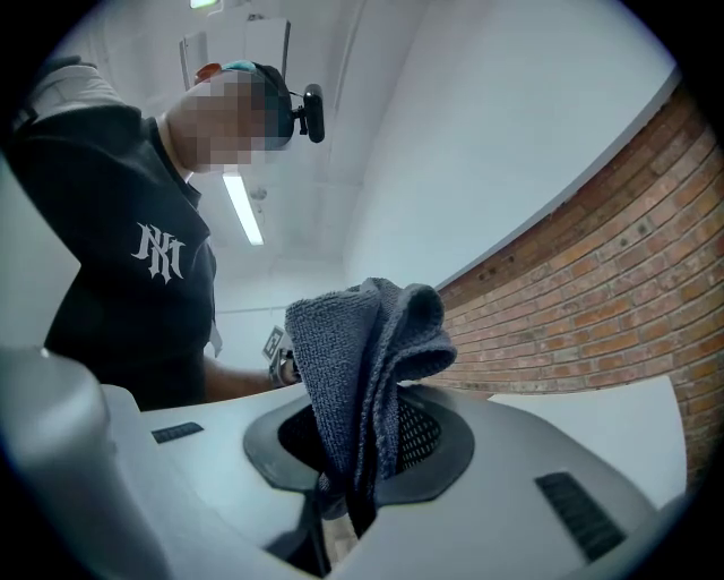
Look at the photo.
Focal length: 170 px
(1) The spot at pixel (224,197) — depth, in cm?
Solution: 172.8 cm
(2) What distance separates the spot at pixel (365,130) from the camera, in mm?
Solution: 1363 mm
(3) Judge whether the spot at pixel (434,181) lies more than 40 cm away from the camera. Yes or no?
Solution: yes
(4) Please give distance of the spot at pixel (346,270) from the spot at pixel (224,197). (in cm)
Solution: 215.6 cm
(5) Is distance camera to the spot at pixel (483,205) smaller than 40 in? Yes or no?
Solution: yes
